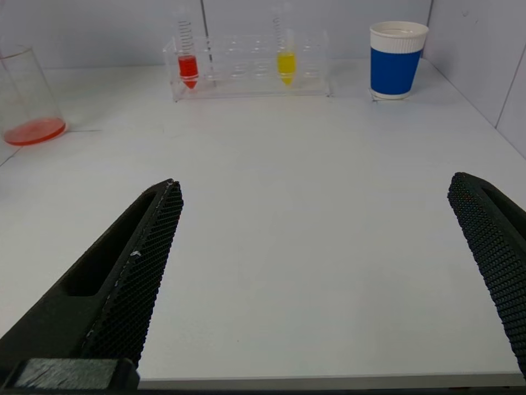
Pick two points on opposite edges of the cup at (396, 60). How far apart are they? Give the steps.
Physical span ≈ 6.2 cm
Opposite edges: (371, 60), (418, 60)
Span in pixels = 418 − 371 = 47 px
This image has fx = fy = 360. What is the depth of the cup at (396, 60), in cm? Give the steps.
Distance from the camera = focal length × physical span / span in pixels = 360 × 6.2 / 47 = 47.5 cm
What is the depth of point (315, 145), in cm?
42.2
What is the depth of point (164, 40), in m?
0.652
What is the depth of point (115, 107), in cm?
53.0
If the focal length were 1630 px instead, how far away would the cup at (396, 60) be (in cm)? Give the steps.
Distance from the camera = focal length × physical span / span in pixels = 1630 × 6.2 / 47 = 215.0 cm
